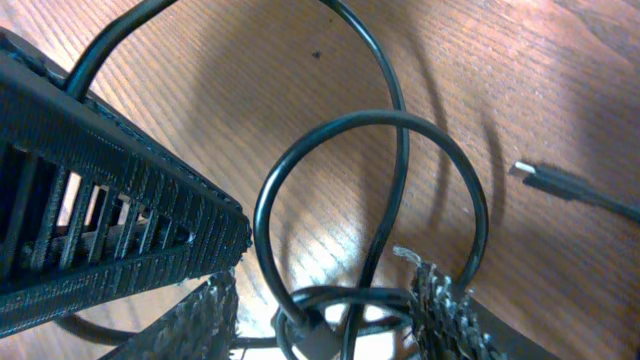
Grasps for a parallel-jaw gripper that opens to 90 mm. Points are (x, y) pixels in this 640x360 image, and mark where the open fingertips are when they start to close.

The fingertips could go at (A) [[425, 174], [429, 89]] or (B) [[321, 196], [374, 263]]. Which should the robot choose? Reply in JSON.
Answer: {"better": "A", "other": "finger_hits_object"}

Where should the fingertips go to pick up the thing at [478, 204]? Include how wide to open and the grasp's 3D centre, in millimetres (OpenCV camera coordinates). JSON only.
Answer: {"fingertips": [[421, 101], [423, 157]], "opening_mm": 21, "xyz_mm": [38, -18, 115]}

